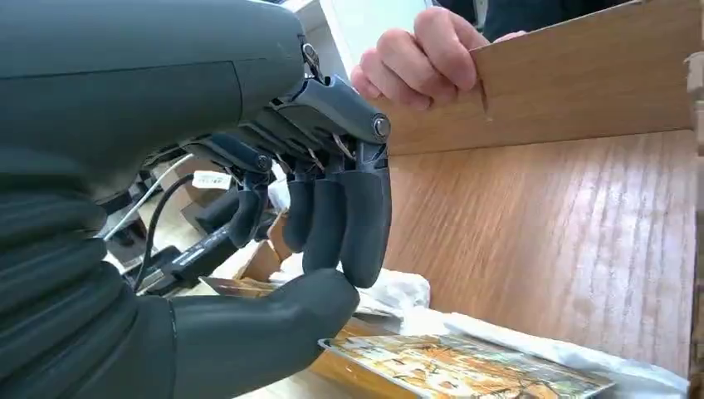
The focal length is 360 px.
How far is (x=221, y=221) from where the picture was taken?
19.45 inches

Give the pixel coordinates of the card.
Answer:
(465, 366)
